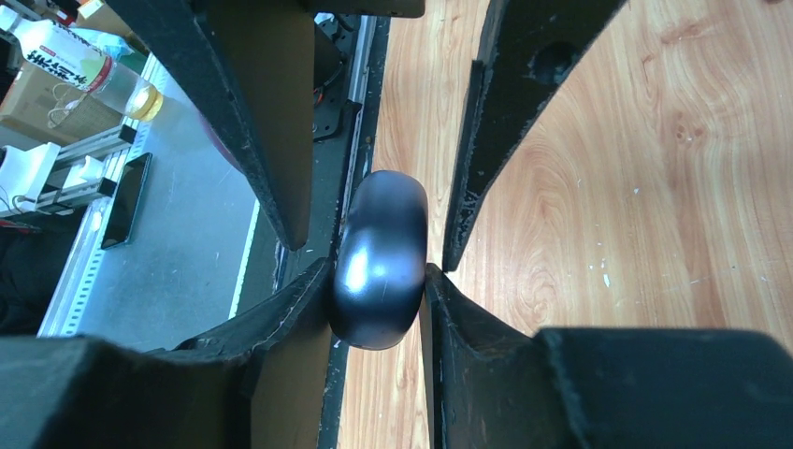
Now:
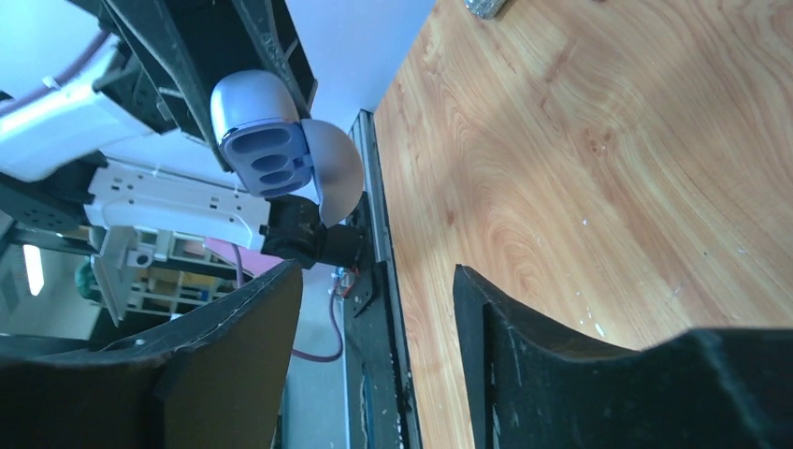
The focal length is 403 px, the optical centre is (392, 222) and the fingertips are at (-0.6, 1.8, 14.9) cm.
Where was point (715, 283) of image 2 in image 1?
[729, 292]
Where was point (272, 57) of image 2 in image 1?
out of view
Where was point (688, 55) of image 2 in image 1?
out of view
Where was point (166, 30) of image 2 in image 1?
out of view
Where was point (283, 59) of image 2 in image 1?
out of view
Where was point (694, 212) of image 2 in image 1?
[742, 234]
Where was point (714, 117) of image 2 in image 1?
out of view
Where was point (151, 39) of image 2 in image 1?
out of view
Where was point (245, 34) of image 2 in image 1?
out of view
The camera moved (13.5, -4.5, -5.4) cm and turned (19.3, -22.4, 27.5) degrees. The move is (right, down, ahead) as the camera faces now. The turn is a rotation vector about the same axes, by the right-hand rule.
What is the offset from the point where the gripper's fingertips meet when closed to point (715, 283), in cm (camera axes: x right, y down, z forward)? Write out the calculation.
Match in image 1: (729, 292)
Lens distortion: small
With the camera's turn undone = (729, 292) rotated by (-19.3, 22.4, -27.5) degrees = (1234, 181)
Disparity in x = 1234 − 715 = 519 px
Pixels from centre = 1234 − 392 = 842 px
Depth = (focal length × move right − pixels from centre × move ahead) / disparity = (403 × 13.5 − 842 × (-5.4)) / 519 = (5440.5 − (-4546.8)) / 519 = 9987.3 / 519 = 19.2 cm
Right of the camera ≈ 15.6 cm
Down from the camera ≈ 3.0 cm
Offset = (right, down, depth) − fingertips = (15.6, 3.0, 19.2) − (-0.6, 1.8, 14.9) = (16.2, 1.2, 4.3) cm
Between the fingers? no
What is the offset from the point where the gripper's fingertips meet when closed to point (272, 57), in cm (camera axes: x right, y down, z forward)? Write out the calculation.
Match in image 1: out of view, so can't triangulate
Depth by eye ≈ 15.5 cm
Right of the camera = (x − centre x) × depth / focal length = (272 − 392) × 15.5 / 403 = -4.6 cm
Down from the camera = (y − centre y) × depth / focal length = (57 − 222) × 15.5 / 403 = -6.3 cm
Offset = (right, down, depth) − fingertips = (-4.6, -6.3, 15.5) − (-0.6, 1.8, 14.9) = (-4.0, -8.1, 0.6) cm
Between the fingers? no
